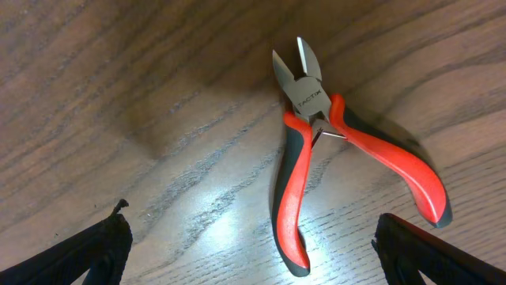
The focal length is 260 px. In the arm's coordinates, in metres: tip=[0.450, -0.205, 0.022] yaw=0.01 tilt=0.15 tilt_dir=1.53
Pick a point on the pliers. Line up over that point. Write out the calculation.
Pliers: at (313, 104)
Going straight down, the gripper lands at: (250, 195)
Offset right in the image ~ 0.024 m
Offset up in the image ~ 0.046 m
Image right, in the arm's axes = (cos(yaw), sin(yaw)) = (cos(0.01), sin(0.01)) = (1.000, 0.010)
Image up, in the arm's axes = (-sin(yaw), cos(yaw)) = (-0.010, 1.000)
Move = offset right * image right + offset up * image up = 0.024 * (1.000, 0.010) + 0.046 * (-0.010, 1.000) = (0.024, 0.046) m
New position = tip + move = (0.450, -0.205) + (0.024, 0.046) = (0.474, -0.159) m
Distance to move = sqrt(0.024**2 + 0.046**2) = 0.052 m
Lined up already (within 0.02 m)? 0.052 >= 0.02, so no
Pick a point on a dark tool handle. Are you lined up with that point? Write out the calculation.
Dark tool handle: at (375, 142)
Going straight down, the gripper lands at: (250, 195)
Offset right in the image ~ 0.049 m
Offset up in the image ~ 0.032 m
Image right, in the arm's axes = (cos(yaw), sin(yaw)) = (cos(0.01), sin(0.01)) = (1.000, 0.010)
Image up, in the arm's axes = (-sin(yaw), cos(yaw)) = (-0.010, 1.000)
Move = offset right * image right + offset up * image up = 0.049 * (1.000, 0.010) + 0.032 * (-0.010, 1.000) = (0.049, 0.032) m
New position = tip + move = (0.450, -0.205) + (0.049, 0.032) = (0.499, -0.173) m
Distance to move = sqrt(0.049**2 + 0.032**2) = 0.059 m
Lined up (within 0.02 m)? 0.059 >= 0.02, so no
